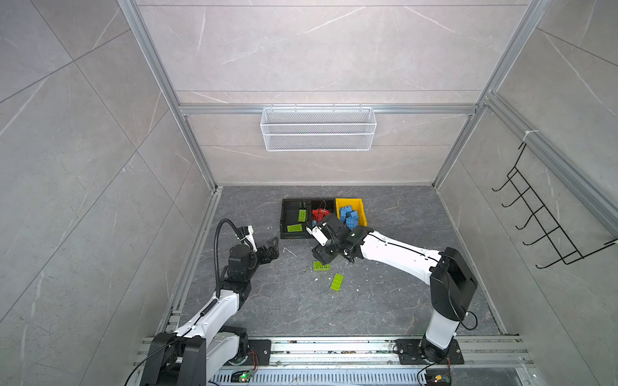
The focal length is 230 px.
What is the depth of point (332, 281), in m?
0.894
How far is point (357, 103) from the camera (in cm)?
93.4
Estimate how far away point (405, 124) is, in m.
1.007
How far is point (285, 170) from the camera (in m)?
1.189
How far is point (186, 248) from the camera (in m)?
1.044
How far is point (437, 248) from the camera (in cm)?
99.7
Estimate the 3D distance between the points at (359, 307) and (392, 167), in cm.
69.7
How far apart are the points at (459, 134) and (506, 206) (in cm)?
40.3
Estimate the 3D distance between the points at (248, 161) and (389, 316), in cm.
89.9
